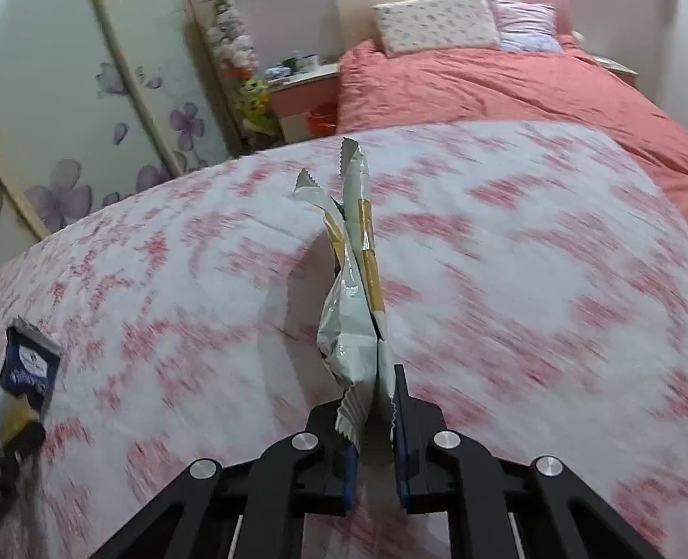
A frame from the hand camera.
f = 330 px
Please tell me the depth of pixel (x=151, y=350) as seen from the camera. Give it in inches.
Close to 6.5 in.
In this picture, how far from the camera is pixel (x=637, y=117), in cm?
Depth: 71.7 cm.
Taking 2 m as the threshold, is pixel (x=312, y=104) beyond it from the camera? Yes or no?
no
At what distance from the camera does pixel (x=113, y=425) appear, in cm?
Roughly 13.6 cm from the viewpoint.
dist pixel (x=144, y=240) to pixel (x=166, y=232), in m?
The distance is about 0.026 m.
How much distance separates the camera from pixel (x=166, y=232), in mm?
Close to 243 mm.
